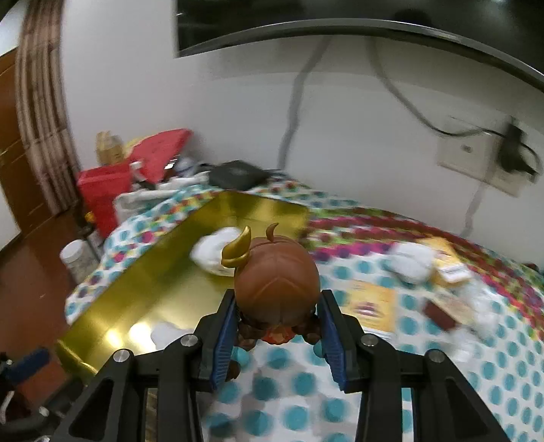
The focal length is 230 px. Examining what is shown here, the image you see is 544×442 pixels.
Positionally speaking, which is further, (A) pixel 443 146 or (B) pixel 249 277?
(A) pixel 443 146

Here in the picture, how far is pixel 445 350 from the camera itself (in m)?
0.174

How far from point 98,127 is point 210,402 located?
1532 millimetres

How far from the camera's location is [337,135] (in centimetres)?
39.9

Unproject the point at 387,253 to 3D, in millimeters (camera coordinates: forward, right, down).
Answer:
(311, 169, 46)

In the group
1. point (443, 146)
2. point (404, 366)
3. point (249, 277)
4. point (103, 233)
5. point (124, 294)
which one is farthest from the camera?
point (103, 233)

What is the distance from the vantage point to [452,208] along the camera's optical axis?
1.073 ft

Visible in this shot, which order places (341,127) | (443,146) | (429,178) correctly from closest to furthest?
(443,146), (429,178), (341,127)

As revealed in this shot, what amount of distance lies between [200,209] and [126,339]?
0.675ft

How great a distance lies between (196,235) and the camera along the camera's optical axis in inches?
13.16

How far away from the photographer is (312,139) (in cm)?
43.1

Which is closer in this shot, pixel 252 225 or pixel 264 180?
pixel 252 225

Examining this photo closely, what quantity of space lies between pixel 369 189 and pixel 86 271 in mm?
673

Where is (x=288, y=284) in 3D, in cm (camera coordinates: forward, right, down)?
(9.3, 0.7, 2.6)

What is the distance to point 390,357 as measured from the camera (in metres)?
0.061

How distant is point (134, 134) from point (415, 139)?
3.181 feet

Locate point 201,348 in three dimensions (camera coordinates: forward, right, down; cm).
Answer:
(7.2, -2.6, 4.5)

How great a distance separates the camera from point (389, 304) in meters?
0.207

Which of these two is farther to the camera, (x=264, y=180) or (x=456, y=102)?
(x=264, y=180)

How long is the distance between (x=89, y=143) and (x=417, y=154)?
191.7 centimetres

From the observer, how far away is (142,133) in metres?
0.771

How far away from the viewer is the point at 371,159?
38.4cm

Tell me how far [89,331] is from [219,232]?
20.7cm
